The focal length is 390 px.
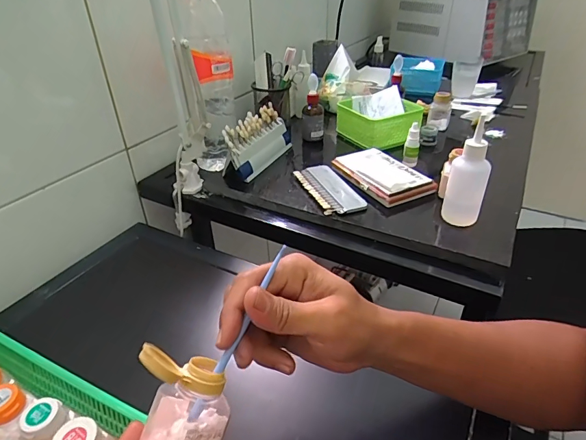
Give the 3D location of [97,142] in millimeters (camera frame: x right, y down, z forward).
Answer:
(-556, -221, 1113)

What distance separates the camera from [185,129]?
0.636 metres

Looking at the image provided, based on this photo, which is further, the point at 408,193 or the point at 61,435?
the point at 408,193

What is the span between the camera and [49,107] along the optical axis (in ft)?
3.454

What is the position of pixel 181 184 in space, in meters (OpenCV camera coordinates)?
(-0.191, -0.061, 0.668)

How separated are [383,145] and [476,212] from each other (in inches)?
11.48

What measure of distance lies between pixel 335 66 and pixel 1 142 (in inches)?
37.49

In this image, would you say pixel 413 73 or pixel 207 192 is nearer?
pixel 207 192

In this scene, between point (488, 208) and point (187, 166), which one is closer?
point (488, 208)

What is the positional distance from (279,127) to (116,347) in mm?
474

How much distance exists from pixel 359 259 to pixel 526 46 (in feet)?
4.710

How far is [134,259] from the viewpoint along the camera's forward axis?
61.0 cm

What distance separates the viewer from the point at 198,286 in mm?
581

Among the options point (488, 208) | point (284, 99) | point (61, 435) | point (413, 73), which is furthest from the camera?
point (413, 73)

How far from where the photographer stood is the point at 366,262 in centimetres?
53.6

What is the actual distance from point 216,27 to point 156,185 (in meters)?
0.298

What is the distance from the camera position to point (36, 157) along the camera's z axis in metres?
1.144

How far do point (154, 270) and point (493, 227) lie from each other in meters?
0.500

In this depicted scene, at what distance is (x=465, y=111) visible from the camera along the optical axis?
3.094 ft

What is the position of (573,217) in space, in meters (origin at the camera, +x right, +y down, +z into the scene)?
(1.434, -0.012, 2.004)

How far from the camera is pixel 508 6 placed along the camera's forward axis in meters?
1.305

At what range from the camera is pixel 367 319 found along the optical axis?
0.980 feet

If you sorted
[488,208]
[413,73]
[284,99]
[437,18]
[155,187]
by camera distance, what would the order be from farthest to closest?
1. [437,18]
2. [413,73]
3. [284,99]
4. [155,187]
5. [488,208]
